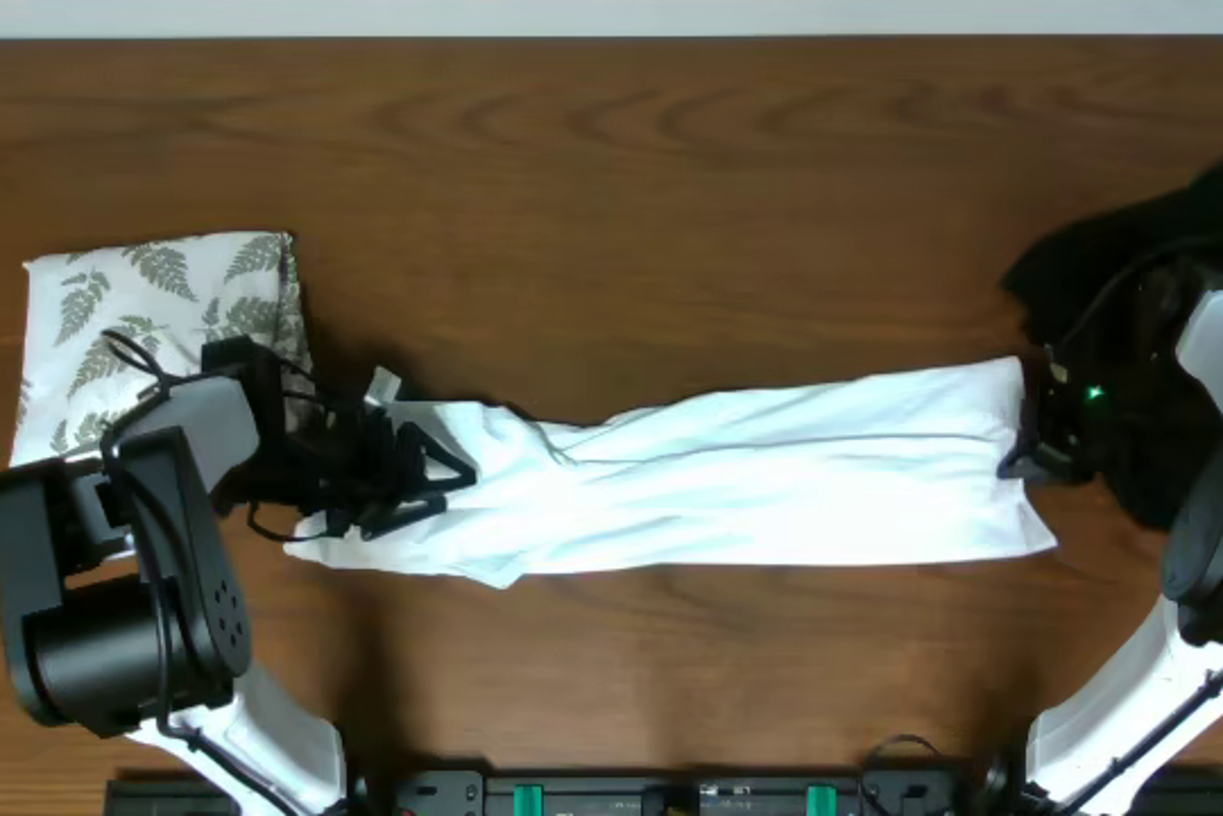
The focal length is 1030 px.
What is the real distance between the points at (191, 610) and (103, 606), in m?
0.04
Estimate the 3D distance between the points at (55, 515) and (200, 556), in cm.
8.8
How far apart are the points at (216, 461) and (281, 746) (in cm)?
17.4
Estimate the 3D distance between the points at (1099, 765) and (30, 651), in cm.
59.6
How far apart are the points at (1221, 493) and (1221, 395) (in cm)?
12.9
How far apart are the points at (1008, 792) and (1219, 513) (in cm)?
28.5
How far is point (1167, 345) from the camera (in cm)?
70.7
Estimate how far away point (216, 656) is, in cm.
48.0
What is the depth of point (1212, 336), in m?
0.66
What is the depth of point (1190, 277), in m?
0.71
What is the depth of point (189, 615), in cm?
47.6
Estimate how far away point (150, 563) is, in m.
0.48
